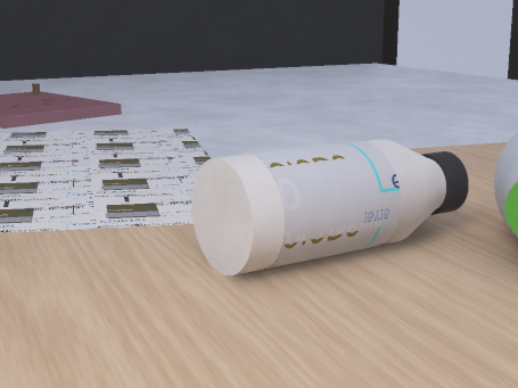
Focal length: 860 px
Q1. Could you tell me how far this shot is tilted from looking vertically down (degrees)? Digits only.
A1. 77

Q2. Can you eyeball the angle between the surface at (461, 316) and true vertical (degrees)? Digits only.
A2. 90

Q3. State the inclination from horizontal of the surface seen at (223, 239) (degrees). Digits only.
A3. 90

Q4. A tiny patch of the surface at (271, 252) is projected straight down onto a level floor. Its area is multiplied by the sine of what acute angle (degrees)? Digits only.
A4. 28

